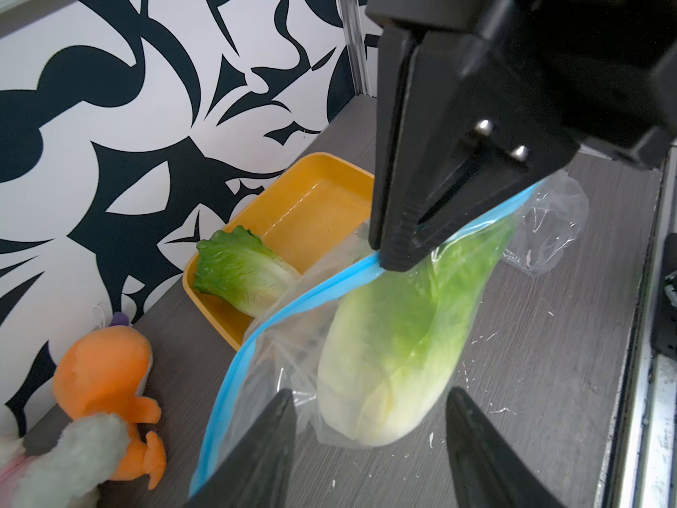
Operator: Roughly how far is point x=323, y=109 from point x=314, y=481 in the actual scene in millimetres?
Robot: 739mm.
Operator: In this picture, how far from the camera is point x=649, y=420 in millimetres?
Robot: 314mm.
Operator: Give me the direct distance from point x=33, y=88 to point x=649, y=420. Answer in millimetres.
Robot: 835mm.
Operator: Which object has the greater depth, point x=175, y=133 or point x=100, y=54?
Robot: Point x=175, y=133.
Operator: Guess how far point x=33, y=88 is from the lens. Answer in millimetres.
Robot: 374mm.
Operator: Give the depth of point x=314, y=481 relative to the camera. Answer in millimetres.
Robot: 377mm.
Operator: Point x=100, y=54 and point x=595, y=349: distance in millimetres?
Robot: 771mm.
